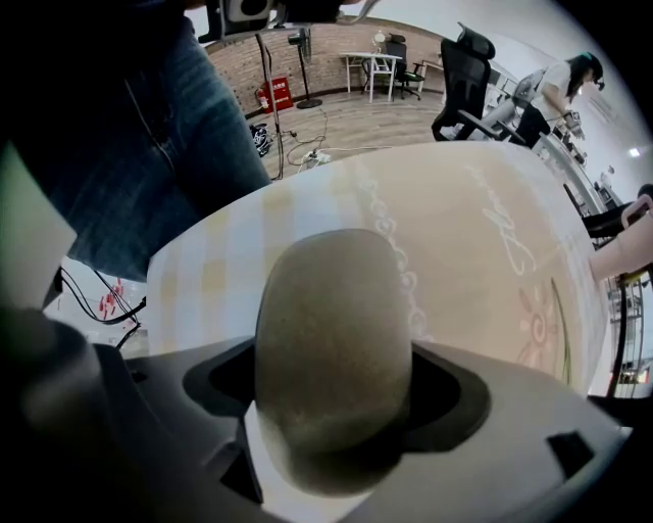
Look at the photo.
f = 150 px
distance from camera to the spot at (407, 153): 0.162 m
nearer item, the spot at (334, 172) vs the spot at (299, 127): the spot at (334, 172)
the spot at (437, 217) depth estimate: 0.128 m
Euclidean distance the spot at (407, 153) to the spot at (419, 132): 1.684 m
